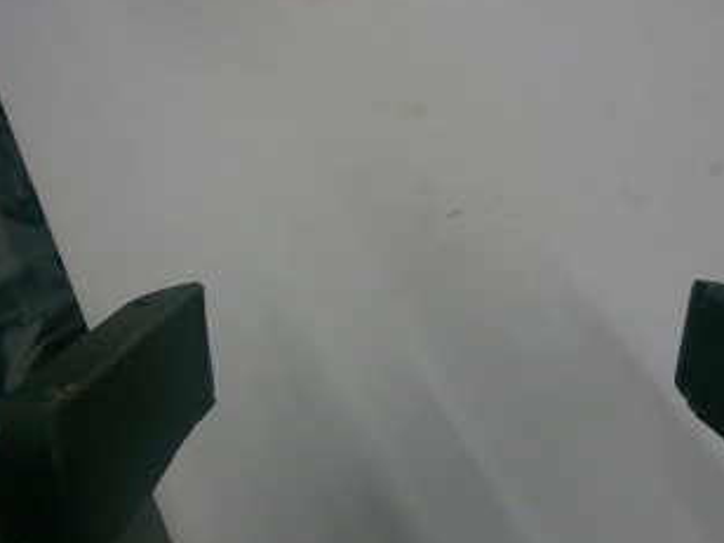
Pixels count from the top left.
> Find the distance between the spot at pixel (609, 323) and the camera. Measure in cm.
about 16 centimeters
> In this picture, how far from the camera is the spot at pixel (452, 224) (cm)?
about 17 centimeters
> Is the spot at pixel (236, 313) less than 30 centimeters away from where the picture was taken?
yes
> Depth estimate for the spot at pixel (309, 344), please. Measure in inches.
about 6 inches
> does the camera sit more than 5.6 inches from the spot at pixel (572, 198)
yes
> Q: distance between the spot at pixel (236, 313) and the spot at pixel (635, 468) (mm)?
about 123 millimeters
